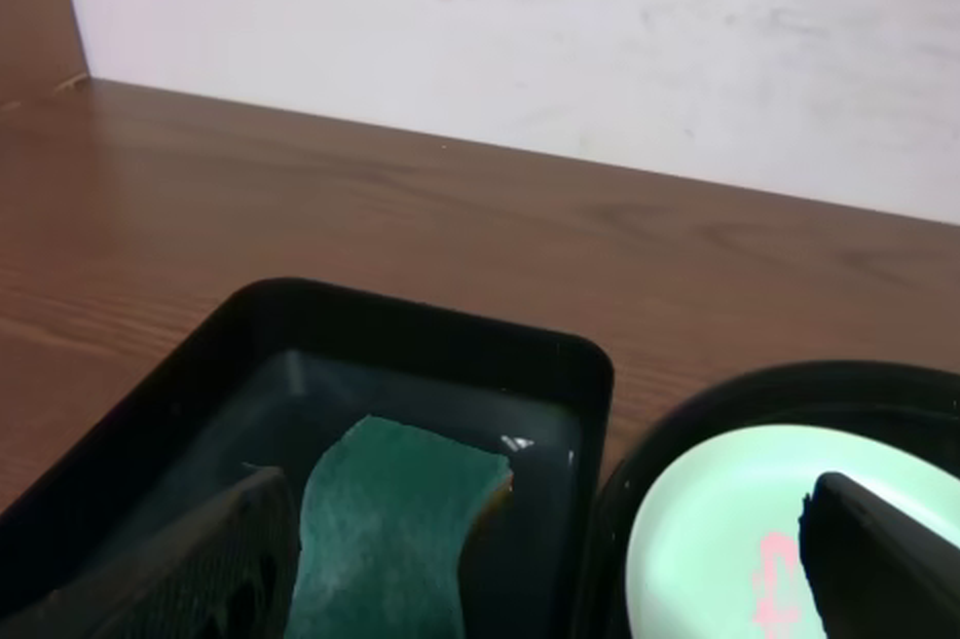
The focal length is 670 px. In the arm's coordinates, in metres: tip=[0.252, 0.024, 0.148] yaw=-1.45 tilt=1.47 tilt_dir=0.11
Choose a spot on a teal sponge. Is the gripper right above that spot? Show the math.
Teal sponge: at (403, 485)
Where the gripper would land: below the picture
Error right in the picture ≈ -0.039 m
Error up in the picture ≈ 0.107 m
Picture right, in the arm's axes = (cos(yaw), sin(yaw)) = (cos(-1.45), sin(-1.45)) = (0.121, -0.993)
Picture up, in the arm's axes = (-sin(yaw), cos(yaw)) = (0.993, 0.121)
Move = error right × picture right + error up × picture up = -0.039 × (0.121, -0.993) + 0.107 × (0.993, 0.121) = (0.102, 0.052) m
Goal = tip + move = (0.252, 0.024) + (0.102, 0.052) = (0.354, 0.076) m
Length of the move = √(0.102² + 0.052²) = 0.114 m
Lined up (within 0.02 m)? 0.114 ≥ 0.02, so no
